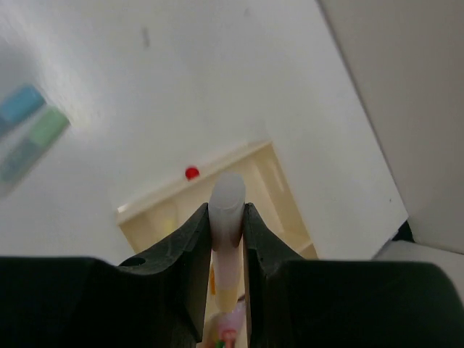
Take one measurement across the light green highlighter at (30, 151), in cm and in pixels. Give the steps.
Physical size ≈ 2.9 cm
Opposite edges: (20, 142), (38, 158)
Size in the image = √((38 - 20)² + (158 - 142)²) = 24 px
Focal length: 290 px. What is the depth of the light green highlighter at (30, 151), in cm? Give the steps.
Distance = focal length × physical size / size in the image = 290 × 2.9 / 24 = 35.0 cm
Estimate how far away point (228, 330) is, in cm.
40.2
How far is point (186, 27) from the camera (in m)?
0.413
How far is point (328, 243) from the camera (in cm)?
53.1
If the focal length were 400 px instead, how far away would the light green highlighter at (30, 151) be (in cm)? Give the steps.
Distance = focal length × physical size / size in the image = 400 × 2.9 / 24 = 48.3 cm
